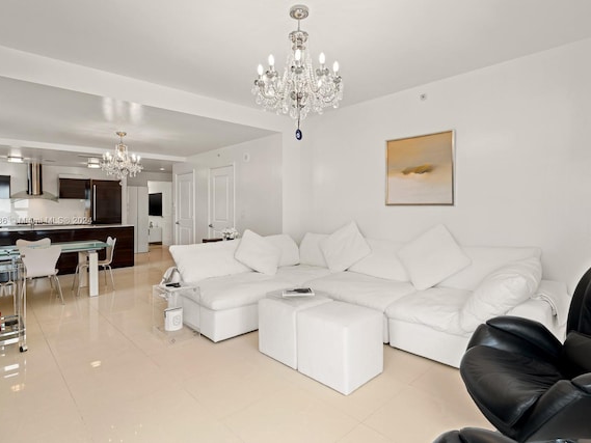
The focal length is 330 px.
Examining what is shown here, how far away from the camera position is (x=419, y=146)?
3.93 m

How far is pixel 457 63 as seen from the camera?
330 cm

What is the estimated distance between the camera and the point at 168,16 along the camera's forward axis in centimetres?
241

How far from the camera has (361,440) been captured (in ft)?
5.91

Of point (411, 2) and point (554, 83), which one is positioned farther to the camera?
point (554, 83)

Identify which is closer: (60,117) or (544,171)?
(544,171)

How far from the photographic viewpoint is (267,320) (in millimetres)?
2825

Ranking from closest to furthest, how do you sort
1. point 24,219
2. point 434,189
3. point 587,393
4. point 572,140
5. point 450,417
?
1. point 587,393
2. point 450,417
3. point 572,140
4. point 434,189
5. point 24,219

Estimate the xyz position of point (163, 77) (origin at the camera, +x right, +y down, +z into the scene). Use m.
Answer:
(-1.44, -1.58, 3.55)

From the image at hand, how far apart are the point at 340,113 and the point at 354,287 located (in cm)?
270

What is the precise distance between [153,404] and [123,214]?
746 centimetres

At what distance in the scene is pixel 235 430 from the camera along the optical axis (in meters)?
1.89

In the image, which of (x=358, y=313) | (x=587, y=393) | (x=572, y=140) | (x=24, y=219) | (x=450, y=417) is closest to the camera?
(x=587, y=393)

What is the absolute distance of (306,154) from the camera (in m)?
5.34

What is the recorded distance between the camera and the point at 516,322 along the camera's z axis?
6.44 feet

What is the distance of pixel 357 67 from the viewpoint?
3381 millimetres

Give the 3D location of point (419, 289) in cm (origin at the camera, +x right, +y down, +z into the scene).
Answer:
(125, 69, 331)

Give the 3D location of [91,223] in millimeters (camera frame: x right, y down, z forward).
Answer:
(-5182, 54, 8237)

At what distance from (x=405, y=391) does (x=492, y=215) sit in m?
2.12

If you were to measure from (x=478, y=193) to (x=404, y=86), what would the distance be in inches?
59.8

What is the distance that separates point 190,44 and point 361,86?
2024mm

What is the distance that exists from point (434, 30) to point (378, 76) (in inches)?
37.7

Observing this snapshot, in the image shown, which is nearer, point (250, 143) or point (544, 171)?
point (544, 171)
